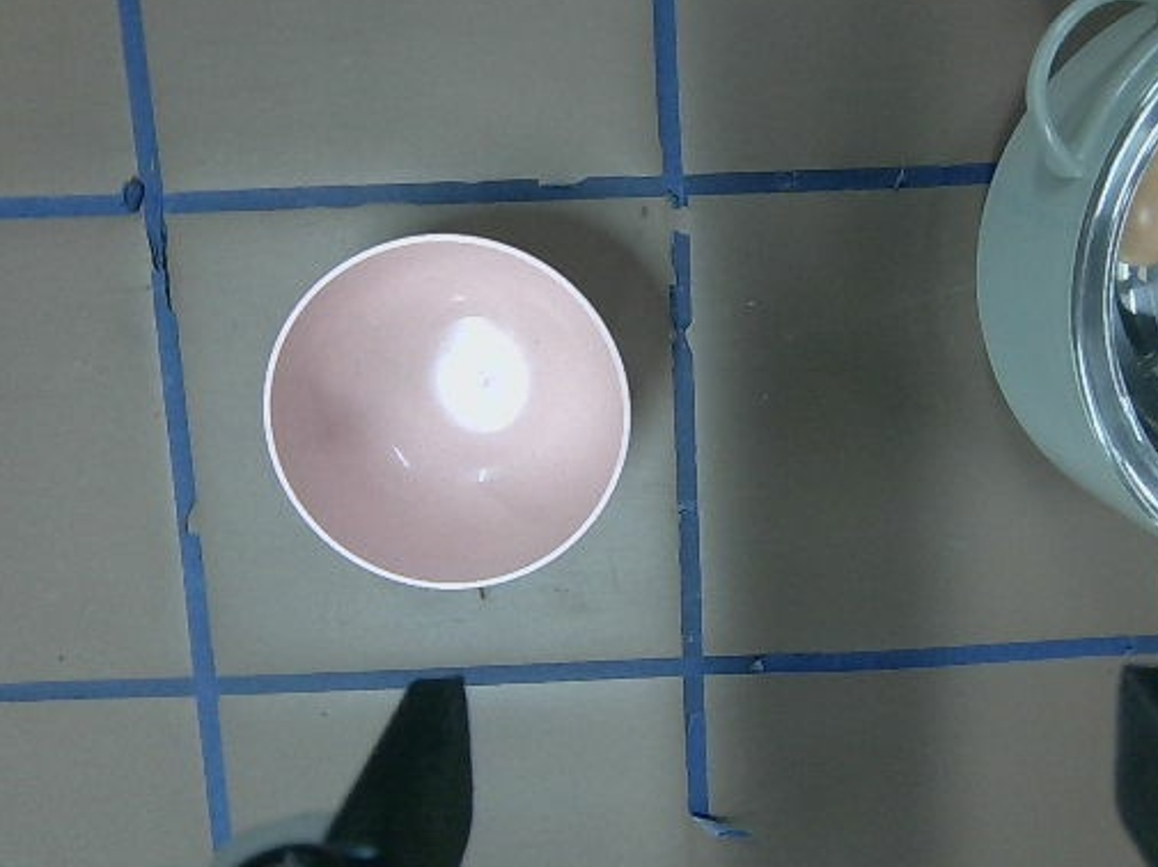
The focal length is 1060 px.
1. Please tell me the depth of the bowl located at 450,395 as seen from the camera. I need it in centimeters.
About 48.8 centimeters from the camera.
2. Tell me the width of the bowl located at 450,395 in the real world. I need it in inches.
It's about 5.8 inches across.
